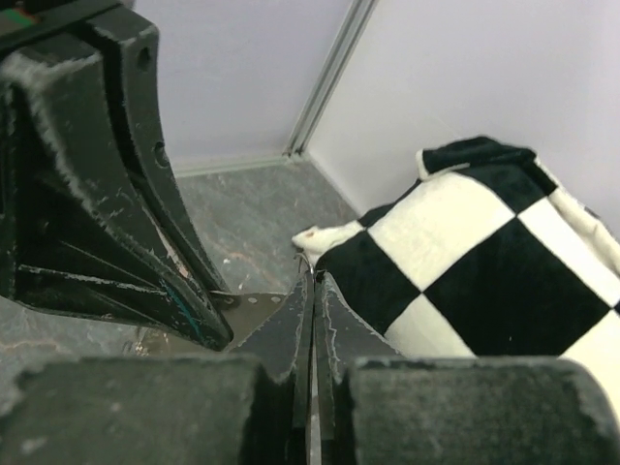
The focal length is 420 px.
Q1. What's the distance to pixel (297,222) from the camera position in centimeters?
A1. about 74.6 cm

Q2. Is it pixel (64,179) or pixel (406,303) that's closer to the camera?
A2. pixel (64,179)

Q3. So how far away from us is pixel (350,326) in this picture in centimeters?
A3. about 9.2 cm

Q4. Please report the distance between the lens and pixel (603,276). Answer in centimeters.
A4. about 49.9 cm

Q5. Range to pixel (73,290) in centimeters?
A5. about 15.6 cm

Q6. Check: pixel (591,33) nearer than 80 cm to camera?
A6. yes

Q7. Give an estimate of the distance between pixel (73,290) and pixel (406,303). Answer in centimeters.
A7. about 43.5 cm

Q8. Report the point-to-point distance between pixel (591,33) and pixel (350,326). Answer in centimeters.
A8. about 63.4 cm

